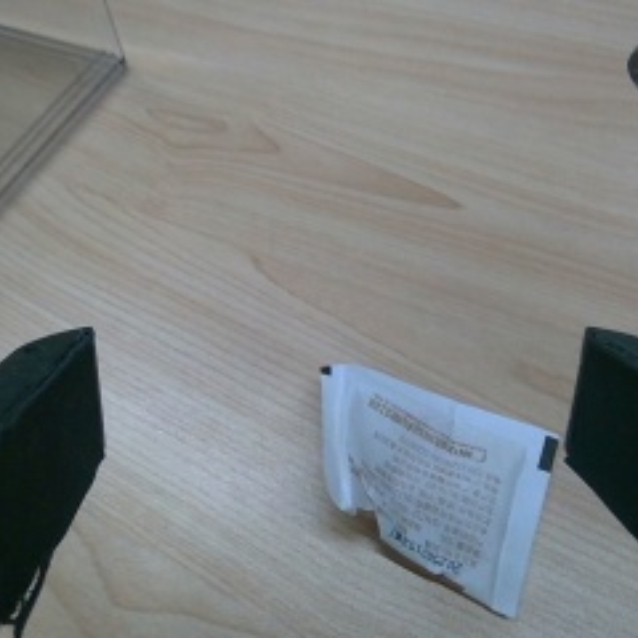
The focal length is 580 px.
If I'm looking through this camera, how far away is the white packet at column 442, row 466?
Approximately 154 millimetres
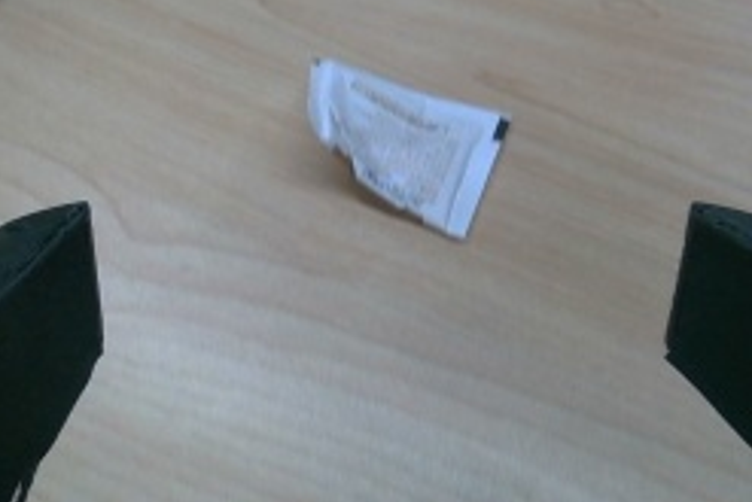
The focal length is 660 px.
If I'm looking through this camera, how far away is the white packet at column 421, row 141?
Approximately 210 millimetres
